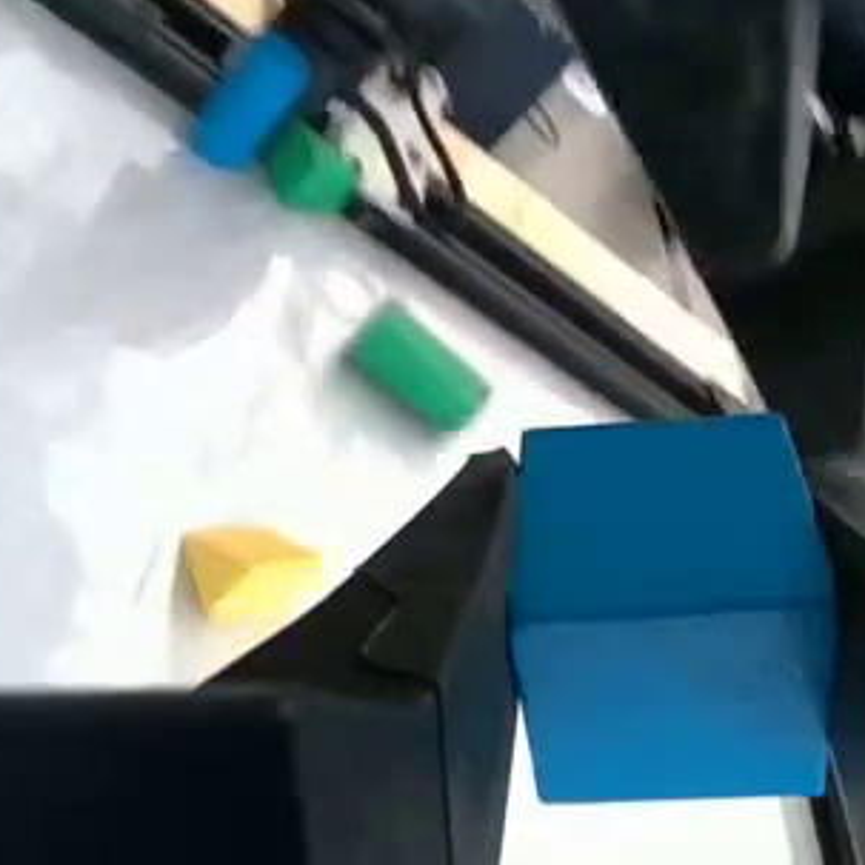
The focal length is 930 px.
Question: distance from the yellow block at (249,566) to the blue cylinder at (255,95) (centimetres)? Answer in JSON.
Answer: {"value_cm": 23.1}

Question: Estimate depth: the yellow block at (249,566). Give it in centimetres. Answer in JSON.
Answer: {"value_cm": 28.0}

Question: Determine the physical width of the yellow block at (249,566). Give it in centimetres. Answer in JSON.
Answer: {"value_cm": 3.7}

